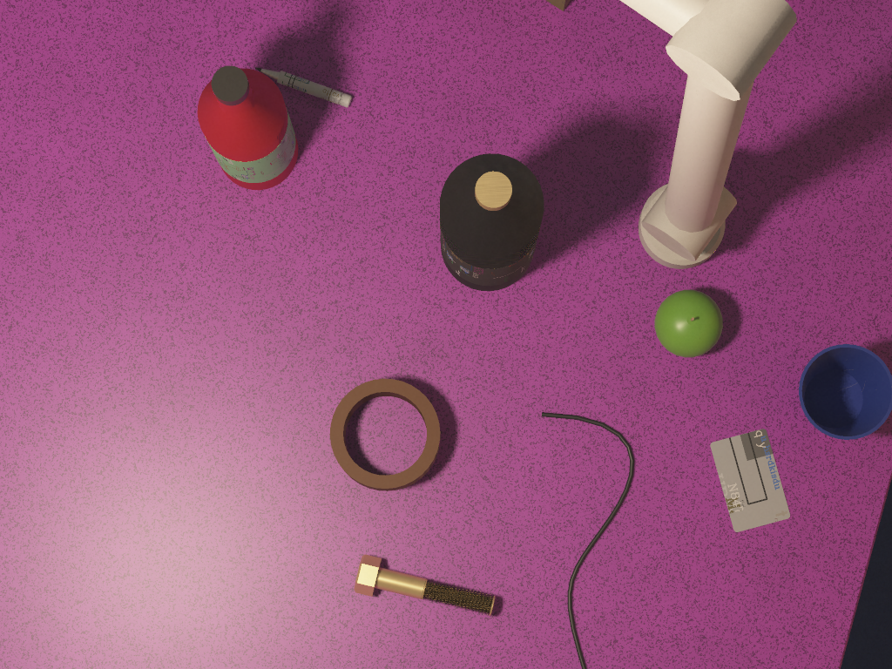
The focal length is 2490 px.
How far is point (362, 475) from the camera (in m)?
2.255
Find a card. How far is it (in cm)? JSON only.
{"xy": [750, 480], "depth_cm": 230.1}
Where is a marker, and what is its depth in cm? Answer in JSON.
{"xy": [308, 87], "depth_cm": 233.0}
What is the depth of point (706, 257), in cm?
229.2
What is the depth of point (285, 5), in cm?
235.0
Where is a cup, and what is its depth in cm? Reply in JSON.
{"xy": [846, 391], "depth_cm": 230.7}
